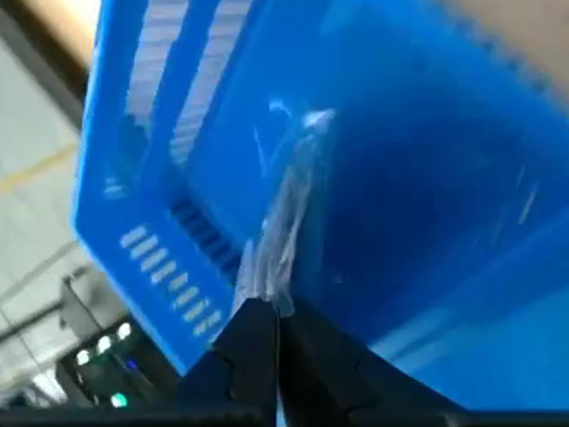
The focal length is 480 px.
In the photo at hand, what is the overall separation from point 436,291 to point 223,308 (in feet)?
0.262

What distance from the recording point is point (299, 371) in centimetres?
8.2

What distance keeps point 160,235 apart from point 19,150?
263.4 centimetres

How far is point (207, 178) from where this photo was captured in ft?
0.646

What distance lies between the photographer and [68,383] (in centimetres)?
193.4

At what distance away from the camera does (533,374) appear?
0.148 meters

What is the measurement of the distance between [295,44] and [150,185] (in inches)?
3.34

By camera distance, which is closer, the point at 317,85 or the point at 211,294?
the point at 317,85

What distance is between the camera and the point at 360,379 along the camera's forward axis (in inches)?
2.65

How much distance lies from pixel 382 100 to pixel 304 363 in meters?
0.087

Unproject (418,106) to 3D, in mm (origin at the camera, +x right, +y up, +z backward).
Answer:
(36, 29, -135)

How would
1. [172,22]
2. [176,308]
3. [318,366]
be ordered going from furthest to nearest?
[176,308] > [172,22] > [318,366]

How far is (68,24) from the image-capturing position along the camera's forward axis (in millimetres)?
224

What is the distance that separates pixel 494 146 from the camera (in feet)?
0.416

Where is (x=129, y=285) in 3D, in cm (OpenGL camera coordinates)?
(-6.1, -2.8, -18.0)

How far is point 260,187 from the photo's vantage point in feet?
0.592

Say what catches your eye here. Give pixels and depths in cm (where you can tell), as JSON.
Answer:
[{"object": "small clear crinkly packet", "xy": [285, 195]}, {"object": "blue bin", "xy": [443, 175], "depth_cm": 13.9}]

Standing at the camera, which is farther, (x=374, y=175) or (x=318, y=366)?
(x=374, y=175)
